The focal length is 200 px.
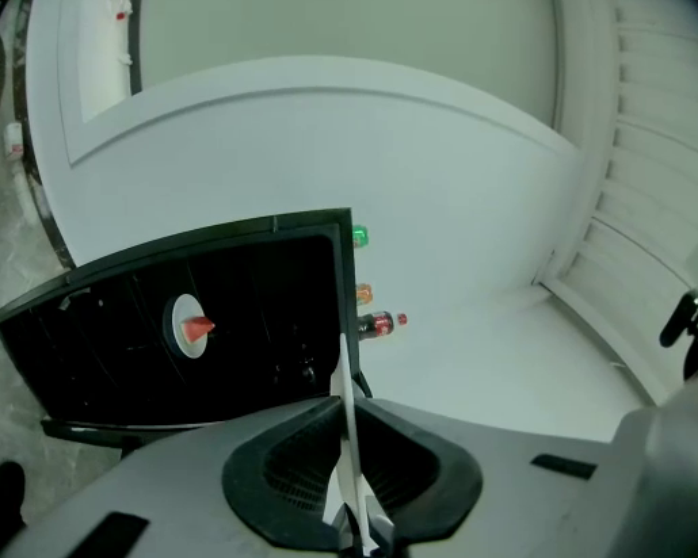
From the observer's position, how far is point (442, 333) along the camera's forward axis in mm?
994

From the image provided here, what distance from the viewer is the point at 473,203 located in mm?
781

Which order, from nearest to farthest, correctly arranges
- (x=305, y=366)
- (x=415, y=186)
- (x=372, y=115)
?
(x=305, y=366) → (x=372, y=115) → (x=415, y=186)

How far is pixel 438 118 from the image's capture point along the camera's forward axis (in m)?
0.566

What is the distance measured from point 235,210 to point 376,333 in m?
0.524

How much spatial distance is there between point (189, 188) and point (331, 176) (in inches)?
16.24

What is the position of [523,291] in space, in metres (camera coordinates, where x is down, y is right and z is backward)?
(0.068, 1.318, -1.282)

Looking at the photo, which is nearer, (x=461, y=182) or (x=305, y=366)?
(x=305, y=366)

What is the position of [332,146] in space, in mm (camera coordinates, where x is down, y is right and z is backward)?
(-383, -45, -545)

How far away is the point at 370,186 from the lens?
25.09 inches

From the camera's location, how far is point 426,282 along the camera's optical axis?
3.081 feet

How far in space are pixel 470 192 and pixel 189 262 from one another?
3.306 feet

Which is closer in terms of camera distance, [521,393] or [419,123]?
[419,123]

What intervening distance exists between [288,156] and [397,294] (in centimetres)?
69.4

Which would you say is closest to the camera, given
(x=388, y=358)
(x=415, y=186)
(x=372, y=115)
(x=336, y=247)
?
(x=336, y=247)

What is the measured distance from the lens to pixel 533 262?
1.174 meters

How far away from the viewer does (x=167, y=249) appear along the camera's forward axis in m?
0.232

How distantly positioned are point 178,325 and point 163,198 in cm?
38.9

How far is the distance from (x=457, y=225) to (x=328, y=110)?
25.77 inches

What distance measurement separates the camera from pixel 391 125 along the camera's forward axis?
0.550 metres

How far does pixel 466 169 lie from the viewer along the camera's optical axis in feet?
2.269

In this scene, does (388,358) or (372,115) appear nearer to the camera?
(372,115)

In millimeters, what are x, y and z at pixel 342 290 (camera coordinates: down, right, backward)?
(18, -11, -329)
